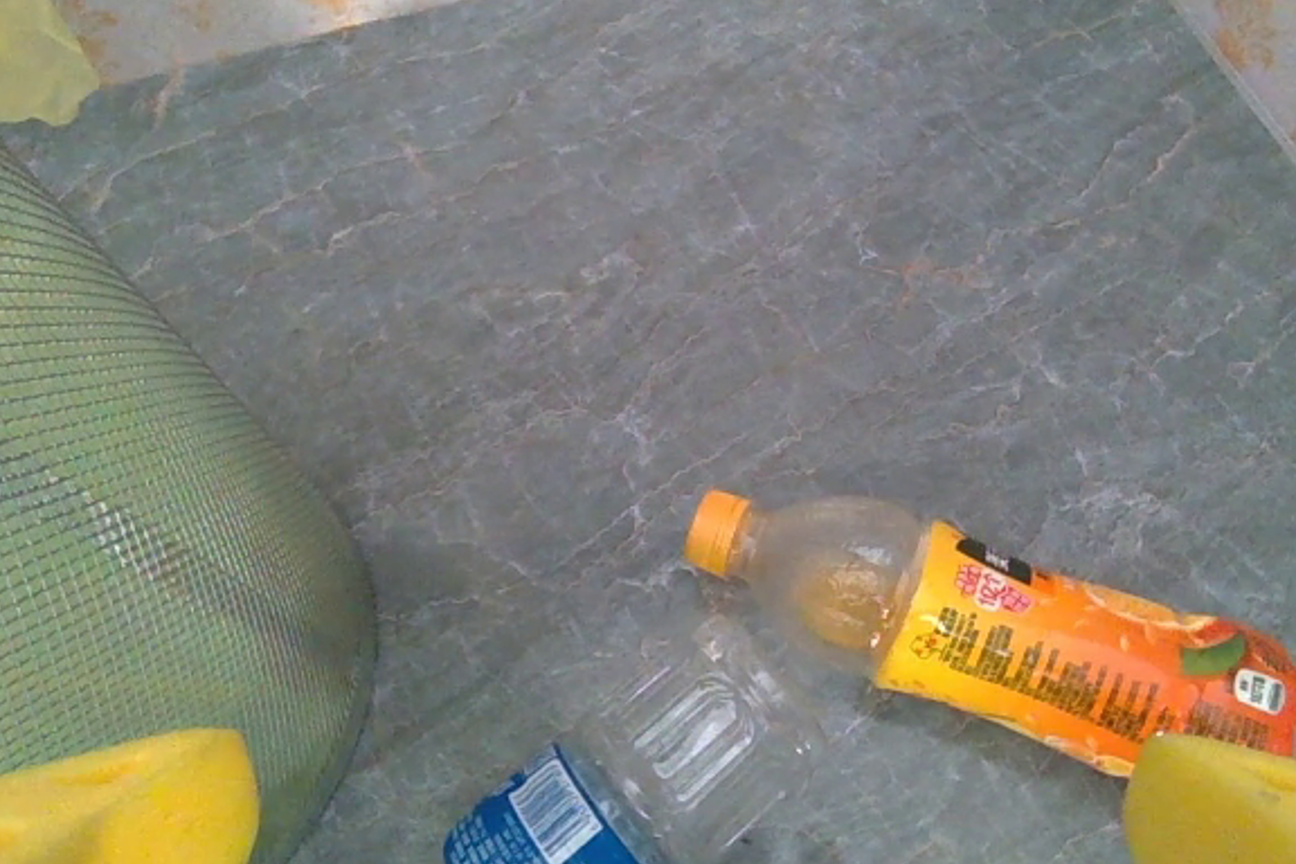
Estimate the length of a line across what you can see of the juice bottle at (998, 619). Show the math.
True size ≈ 5.4 cm
Edge pixels: (967, 711), (1019, 560)
Size in the image = √((1019 - 967)² + (711 - 560)²) = 160 px
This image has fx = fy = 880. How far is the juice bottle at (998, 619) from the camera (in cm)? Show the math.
Depth = focal length · true size / size in the image = 880 · 5.4 / 160 = 29.7 cm
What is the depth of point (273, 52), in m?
0.50
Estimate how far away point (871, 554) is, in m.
0.30
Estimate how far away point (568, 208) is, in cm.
44.3
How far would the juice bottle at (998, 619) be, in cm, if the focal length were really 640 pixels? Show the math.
Depth = focal length · true size / size in the image = 640 · 5.4 / 160 = 21.6 cm
